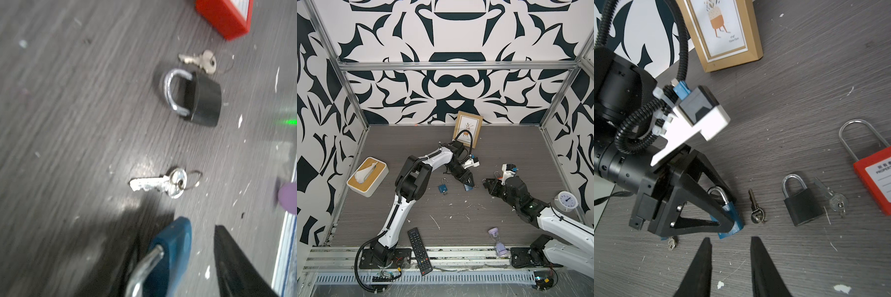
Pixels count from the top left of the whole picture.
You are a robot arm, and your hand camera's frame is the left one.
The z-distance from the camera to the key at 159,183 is 10.7 cm.
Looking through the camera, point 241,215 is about 17.2 cm away.
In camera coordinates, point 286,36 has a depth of 20.9 cm.
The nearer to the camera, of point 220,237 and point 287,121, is point 220,237.
